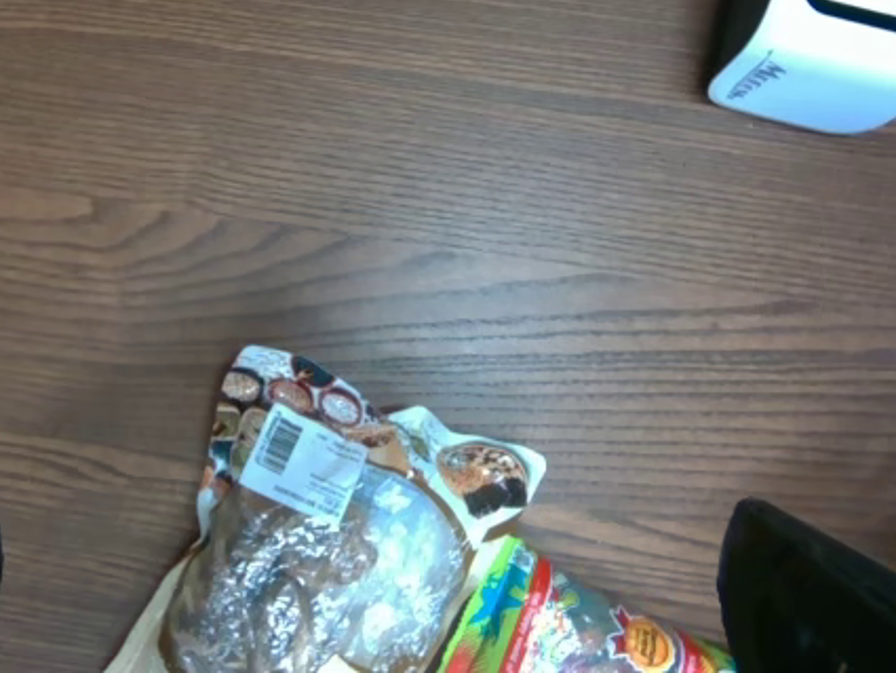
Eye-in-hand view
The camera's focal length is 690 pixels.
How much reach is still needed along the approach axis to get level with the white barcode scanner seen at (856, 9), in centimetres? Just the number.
25.3

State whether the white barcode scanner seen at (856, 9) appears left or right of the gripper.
right

